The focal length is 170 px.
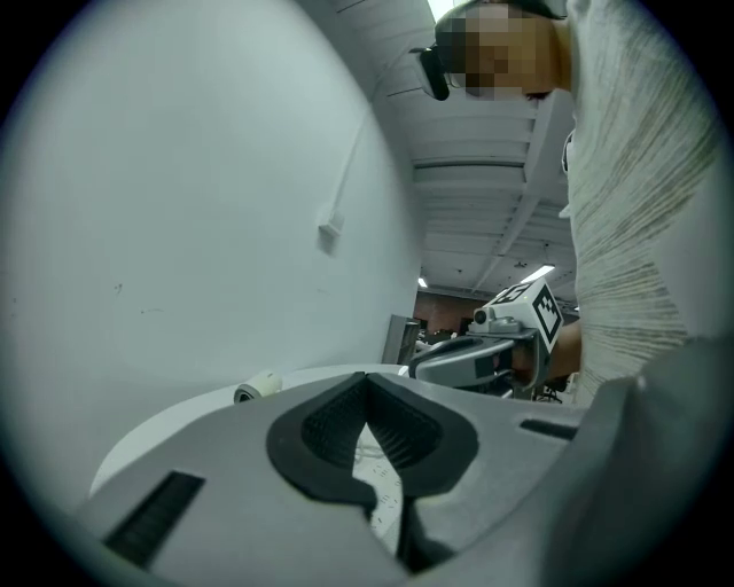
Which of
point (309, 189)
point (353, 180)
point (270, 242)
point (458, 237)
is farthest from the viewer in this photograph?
point (458, 237)

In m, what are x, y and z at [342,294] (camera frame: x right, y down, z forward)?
(-0.113, 0.012, 0.790)

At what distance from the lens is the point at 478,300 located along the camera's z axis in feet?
14.060

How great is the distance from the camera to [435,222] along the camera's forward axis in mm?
2615

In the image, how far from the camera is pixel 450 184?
146.2 centimetres

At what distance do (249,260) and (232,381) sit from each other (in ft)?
1.072

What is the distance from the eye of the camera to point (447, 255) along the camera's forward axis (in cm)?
353.5

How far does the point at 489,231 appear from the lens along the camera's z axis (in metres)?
2.380

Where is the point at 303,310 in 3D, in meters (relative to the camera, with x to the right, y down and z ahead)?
(-0.224, 0.066, 0.587)

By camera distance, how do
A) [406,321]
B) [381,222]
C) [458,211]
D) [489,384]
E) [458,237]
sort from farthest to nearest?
1. [458,237]
2. [458,211]
3. [406,321]
4. [381,222]
5. [489,384]

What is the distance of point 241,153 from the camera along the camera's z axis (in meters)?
0.302

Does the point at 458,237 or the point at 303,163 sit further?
the point at 458,237

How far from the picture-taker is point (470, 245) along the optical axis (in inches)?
118.75

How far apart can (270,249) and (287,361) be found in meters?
0.375

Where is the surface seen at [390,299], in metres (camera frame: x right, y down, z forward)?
(0.197, 0.069, 1.424)

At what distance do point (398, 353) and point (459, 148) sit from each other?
76.39 inches

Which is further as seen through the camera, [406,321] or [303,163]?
[406,321]

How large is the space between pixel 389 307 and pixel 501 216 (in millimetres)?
2140

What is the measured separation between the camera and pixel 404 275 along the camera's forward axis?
5.571ft

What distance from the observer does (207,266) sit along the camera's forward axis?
301mm

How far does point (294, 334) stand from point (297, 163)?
56.5 centimetres

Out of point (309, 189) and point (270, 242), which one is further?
point (309, 189)

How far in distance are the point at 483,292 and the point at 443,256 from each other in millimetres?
1870
